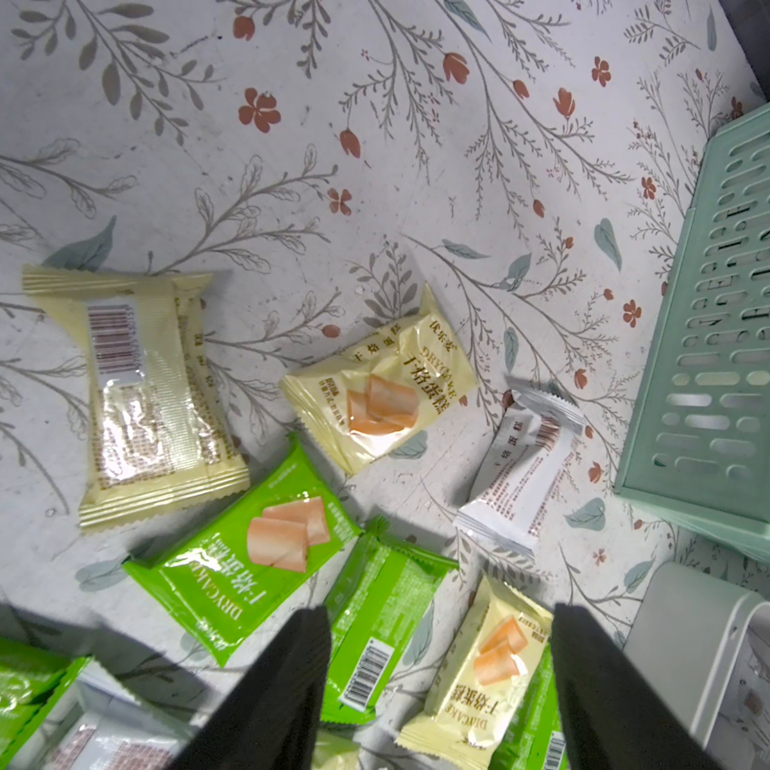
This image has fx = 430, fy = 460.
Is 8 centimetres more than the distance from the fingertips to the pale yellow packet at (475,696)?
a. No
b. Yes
a
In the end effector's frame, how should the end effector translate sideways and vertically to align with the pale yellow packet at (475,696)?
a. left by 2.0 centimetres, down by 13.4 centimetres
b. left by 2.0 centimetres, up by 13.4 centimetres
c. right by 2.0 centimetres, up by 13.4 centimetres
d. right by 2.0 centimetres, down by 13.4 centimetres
d
